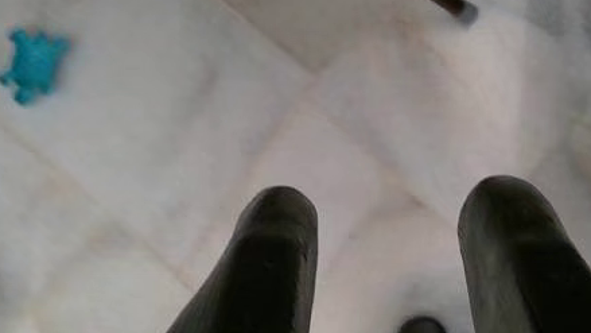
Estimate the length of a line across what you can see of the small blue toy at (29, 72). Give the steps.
Physical span ≈ 9.0 cm
Endpoints: (20, 102), (42, 32)
Apparent span = sqrt((42 - 20)^2 + (102 - 32)^2) = 73 px
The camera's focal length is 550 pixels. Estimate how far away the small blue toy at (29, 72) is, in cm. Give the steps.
Distance = focal length * physical span / apparent span = 550 * 9.0 / 73 = 67.8 cm
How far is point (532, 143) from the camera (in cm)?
65.5
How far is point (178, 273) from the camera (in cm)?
64.6
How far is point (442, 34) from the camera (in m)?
0.67
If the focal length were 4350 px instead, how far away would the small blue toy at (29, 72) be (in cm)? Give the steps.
Distance = focal length * physical span / apparent span = 4350 * 9.0 / 73 = 536.3 cm
